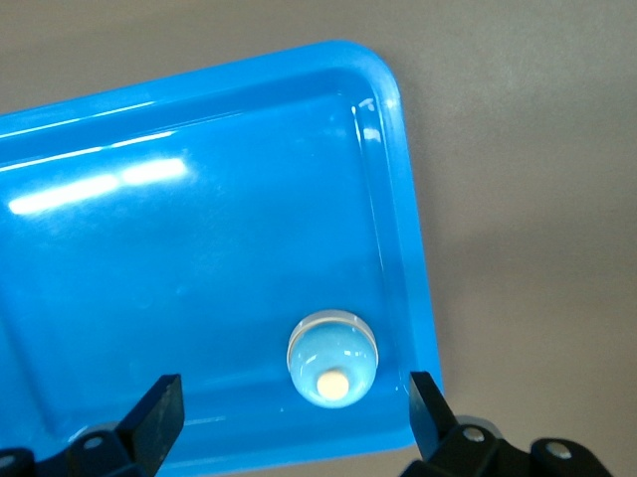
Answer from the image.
(1) Need depth of pixel (269, 92) from the camera.
Solution: Somewhere near 227 millimeters.
(2) Tell me if the bell @ (332, 356) is nearer to the camera than 100 millimeters. Answer yes or no.
Solution: no
(3) Can you estimate how far pixel (447, 142) is from the bell @ (332, 356)?
Solution: 154 millimeters
